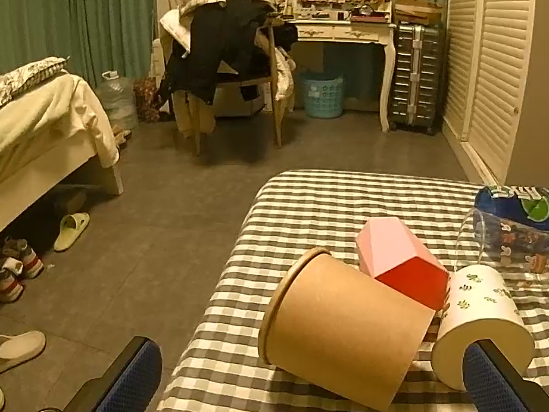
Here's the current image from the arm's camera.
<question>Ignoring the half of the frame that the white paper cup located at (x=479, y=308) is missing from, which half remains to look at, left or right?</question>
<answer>right</answer>
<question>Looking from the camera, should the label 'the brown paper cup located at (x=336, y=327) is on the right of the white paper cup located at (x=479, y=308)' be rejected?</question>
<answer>yes</answer>
